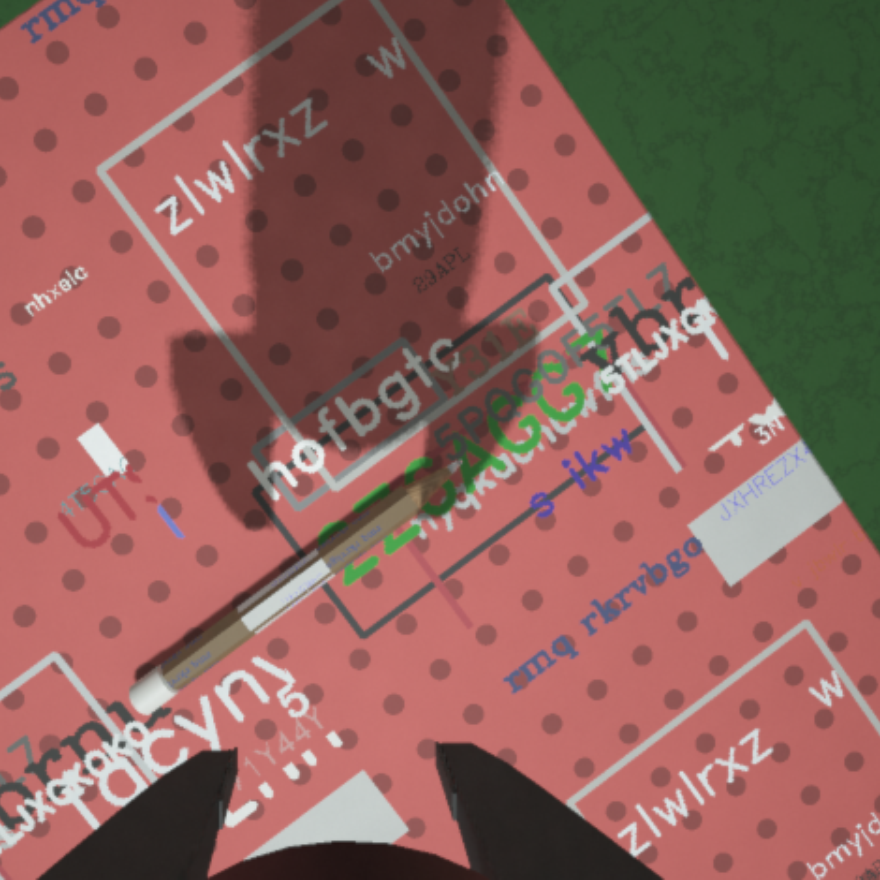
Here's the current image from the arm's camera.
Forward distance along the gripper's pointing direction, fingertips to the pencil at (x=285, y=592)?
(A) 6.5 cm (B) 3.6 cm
(A) 6.5 cm
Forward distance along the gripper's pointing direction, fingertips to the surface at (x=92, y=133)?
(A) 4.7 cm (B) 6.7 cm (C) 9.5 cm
(B) 6.7 cm
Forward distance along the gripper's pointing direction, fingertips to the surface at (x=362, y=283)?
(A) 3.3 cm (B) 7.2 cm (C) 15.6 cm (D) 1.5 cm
(B) 7.2 cm
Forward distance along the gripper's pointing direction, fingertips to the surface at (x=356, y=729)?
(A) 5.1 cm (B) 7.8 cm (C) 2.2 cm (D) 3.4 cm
(B) 7.8 cm
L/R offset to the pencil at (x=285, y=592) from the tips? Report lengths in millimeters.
left 16 mm
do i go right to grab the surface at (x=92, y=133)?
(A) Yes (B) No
(B) No
